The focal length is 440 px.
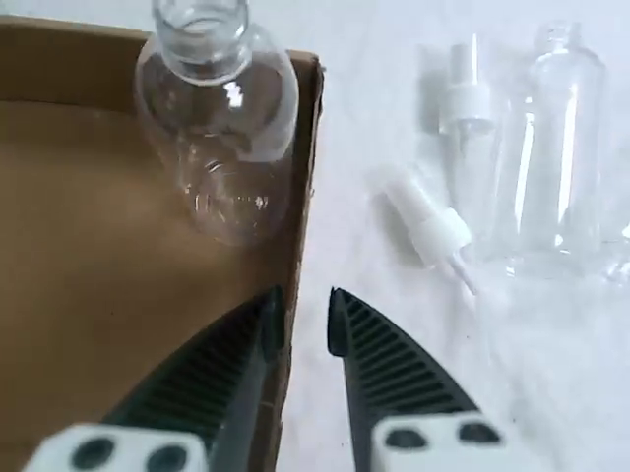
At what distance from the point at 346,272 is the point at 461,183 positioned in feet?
0.222

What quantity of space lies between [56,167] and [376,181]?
145mm

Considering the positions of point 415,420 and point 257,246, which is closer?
point 415,420

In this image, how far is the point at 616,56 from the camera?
222mm

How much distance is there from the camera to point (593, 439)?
17.7 centimetres

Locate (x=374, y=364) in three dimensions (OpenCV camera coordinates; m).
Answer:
(0.012, 0.029, 0.102)

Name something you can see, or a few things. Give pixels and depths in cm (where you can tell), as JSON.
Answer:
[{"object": "capless bottle", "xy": [221, 129]}, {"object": "cardboard box", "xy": [80, 247], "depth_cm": 19.3}]

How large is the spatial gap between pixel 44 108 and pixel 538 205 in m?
0.231

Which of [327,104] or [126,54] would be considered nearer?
[126,54]

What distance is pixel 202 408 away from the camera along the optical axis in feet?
0.281

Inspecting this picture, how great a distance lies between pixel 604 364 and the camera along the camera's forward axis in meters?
0.185

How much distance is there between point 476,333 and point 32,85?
21.4 centimetres

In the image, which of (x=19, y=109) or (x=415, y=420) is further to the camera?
(x=19, y=109)

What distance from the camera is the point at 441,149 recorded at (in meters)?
0.208

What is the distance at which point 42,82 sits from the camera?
0.182 m

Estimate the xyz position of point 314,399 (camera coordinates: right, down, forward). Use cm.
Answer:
(-0.4, 6.7, 18.2)

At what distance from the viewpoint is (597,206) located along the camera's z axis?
0.202m

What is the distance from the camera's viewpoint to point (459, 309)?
190 mm
